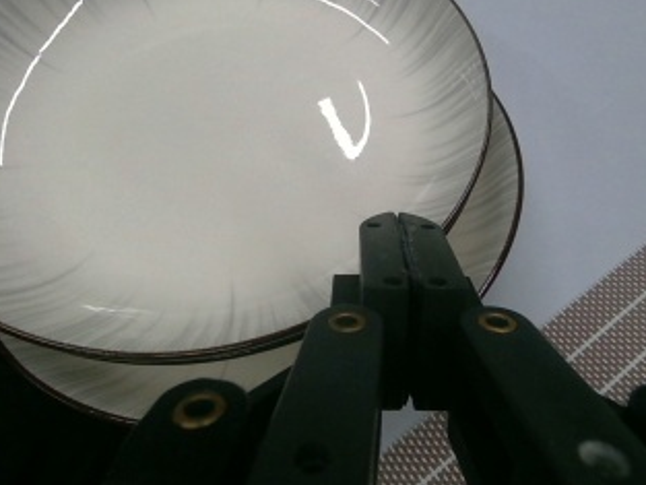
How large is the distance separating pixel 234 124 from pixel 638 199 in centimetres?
16.7

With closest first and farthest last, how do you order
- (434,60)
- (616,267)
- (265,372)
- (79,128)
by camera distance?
(265,372), (616,267), (434,60), (79,128)

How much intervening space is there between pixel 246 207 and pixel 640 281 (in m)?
0.145

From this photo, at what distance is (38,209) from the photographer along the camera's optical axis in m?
0.181

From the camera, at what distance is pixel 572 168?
17.6 cm

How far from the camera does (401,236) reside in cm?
9.9

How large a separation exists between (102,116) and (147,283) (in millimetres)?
88

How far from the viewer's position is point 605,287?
14.7 cm

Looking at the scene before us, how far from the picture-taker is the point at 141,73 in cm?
21.4

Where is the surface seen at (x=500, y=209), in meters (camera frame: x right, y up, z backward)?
(0.055, 0.010, -0.134)

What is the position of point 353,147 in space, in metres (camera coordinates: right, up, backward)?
(0.013, 0.039, -0.183)

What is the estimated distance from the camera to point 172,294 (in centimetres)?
15.8

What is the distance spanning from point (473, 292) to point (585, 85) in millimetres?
178

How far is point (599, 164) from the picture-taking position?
0.578ft

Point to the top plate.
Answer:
(192, 149)

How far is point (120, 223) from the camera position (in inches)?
7.01

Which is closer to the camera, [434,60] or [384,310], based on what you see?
[384,310]

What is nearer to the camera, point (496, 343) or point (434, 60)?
point (496, 343)
